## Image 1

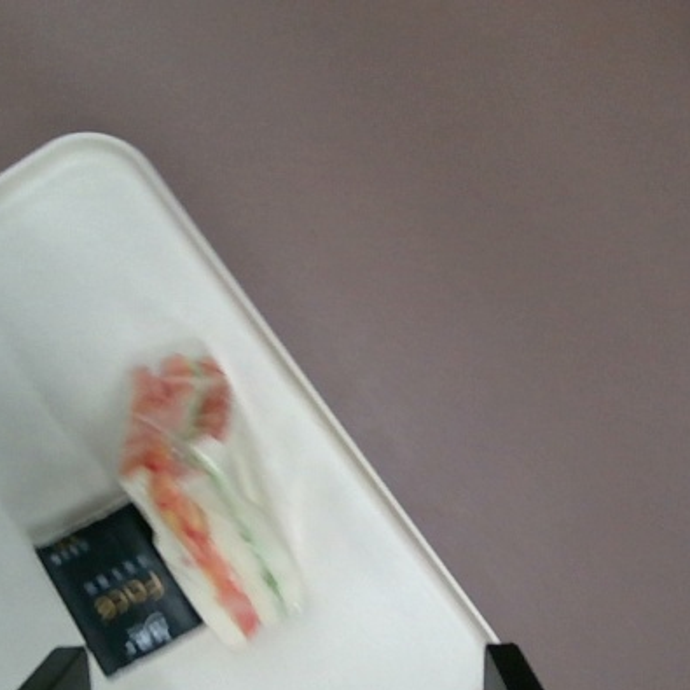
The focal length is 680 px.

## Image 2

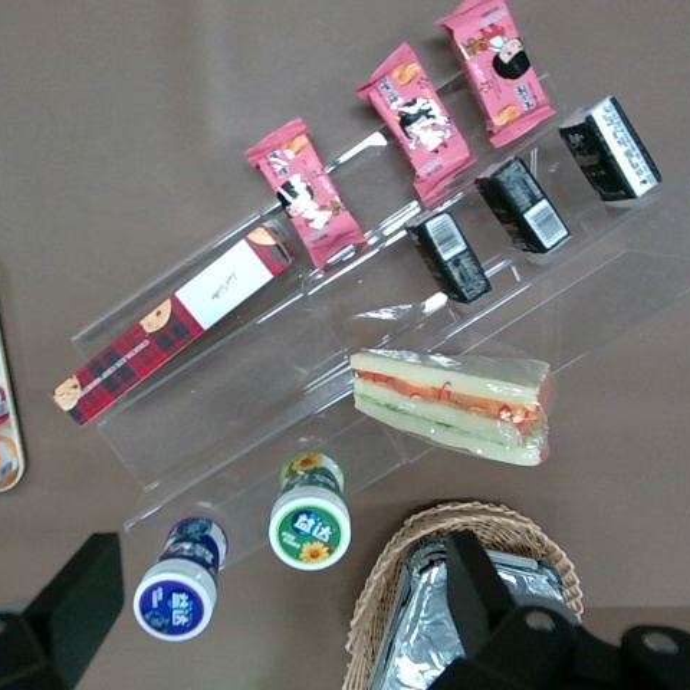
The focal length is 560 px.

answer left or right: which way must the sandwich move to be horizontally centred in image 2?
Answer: left
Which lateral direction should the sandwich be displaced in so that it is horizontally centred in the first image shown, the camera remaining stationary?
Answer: right
